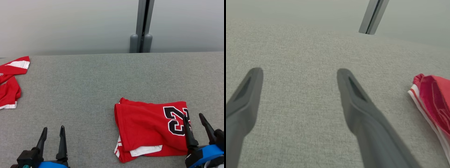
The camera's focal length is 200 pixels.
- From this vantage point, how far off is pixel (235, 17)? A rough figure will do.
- about 0.37 m
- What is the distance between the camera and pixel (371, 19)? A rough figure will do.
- about 0.76 m
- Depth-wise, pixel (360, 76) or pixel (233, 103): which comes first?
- pixel (233, 103)
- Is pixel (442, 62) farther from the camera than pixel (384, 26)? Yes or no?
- no
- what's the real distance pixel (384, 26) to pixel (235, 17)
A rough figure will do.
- about 0.55 m
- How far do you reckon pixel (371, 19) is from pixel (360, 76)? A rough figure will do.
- about 0.54 m
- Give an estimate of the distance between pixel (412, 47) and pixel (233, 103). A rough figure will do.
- about 0.41 m
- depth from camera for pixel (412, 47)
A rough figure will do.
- about 0.43 m
